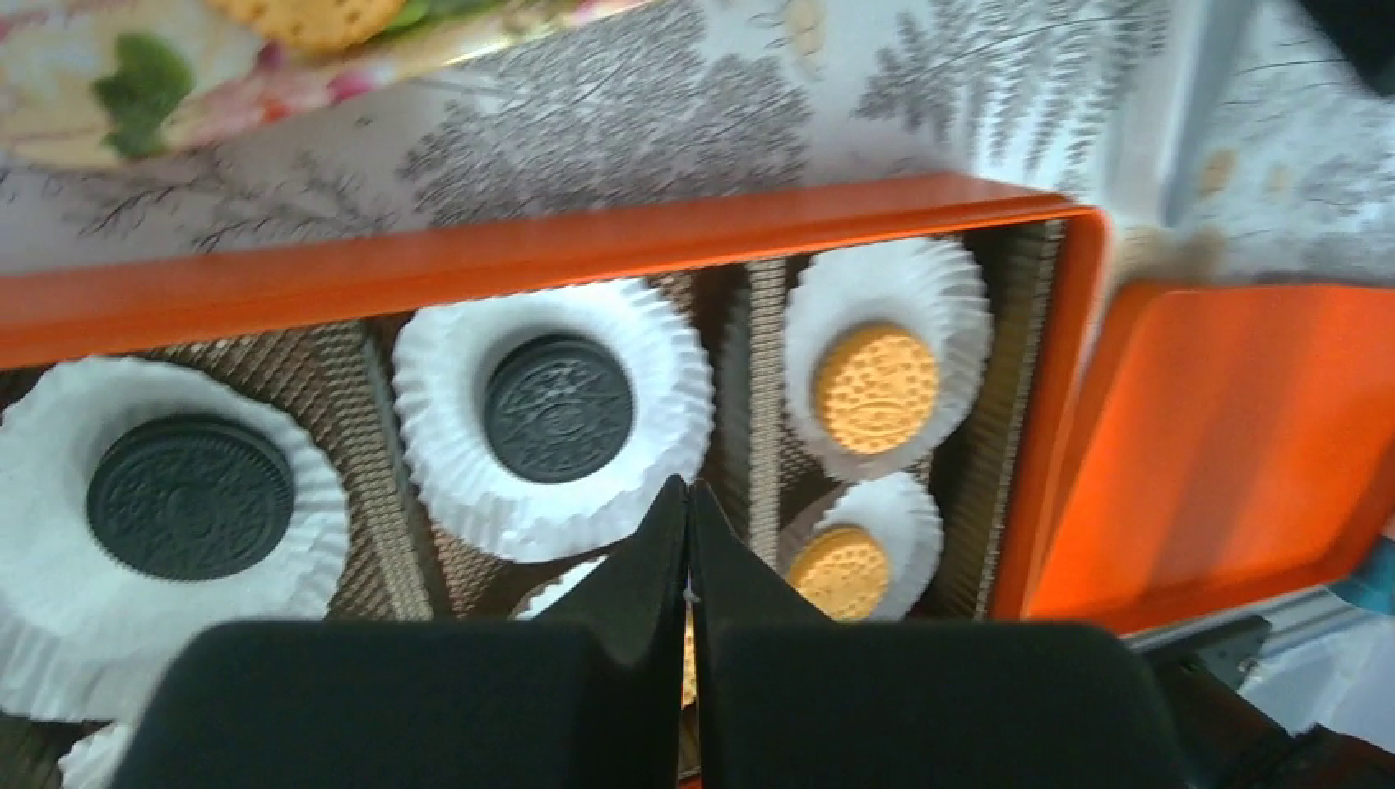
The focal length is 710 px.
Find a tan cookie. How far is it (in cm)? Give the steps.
Pixel: (879, 377)
Edge pixels: (829, 431), (924, 345)
Apparent span = √((924 - 829)² + (431 - 345)²) = 128 px
Real span ≈ 4.6 cm
Distance = focal length · real span / apparent span = 710 · 4.6 / 128 = 25.5 cm
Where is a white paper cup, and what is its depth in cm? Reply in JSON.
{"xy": [903, 283], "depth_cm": 24.3}
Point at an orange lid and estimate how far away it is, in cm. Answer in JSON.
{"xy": [1228, 502], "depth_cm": 41.5}
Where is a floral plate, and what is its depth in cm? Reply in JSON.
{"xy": [137, 78], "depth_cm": 15.5}
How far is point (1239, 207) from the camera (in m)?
0.316
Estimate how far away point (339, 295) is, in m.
0.141
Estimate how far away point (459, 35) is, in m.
0.166
